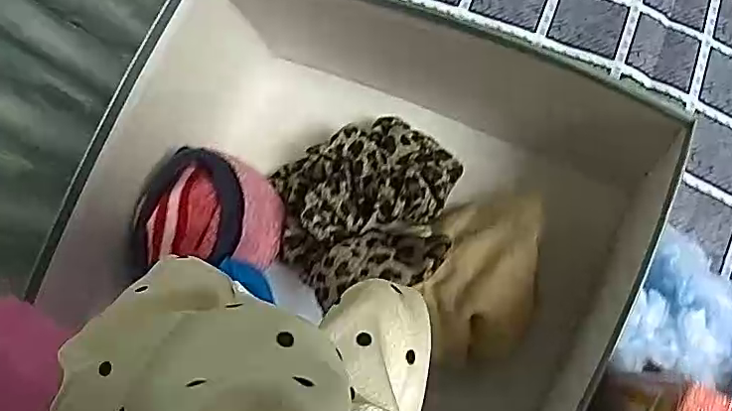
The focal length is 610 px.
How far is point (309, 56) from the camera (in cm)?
28.6
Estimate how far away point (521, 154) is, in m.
0.266
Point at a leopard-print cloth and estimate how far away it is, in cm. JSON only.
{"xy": [364, 195], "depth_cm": 24.2}
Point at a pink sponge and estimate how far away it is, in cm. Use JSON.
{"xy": [11, 342], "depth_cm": 16.0}
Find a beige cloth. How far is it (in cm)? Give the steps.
Pixel: (480, 298)
Edges: (435, 273), (535, 282)
Size in pixels = √((535 - 435)² + (282 - 273)²) = 100 px
True size ≈ 3.9 cm
Distance = focal length · true size / size in pixels = 610 · 3.9 / 100 = 23.8 cm
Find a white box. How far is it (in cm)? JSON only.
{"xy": [253, 65], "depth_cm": 29.8}
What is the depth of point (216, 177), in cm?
24.7
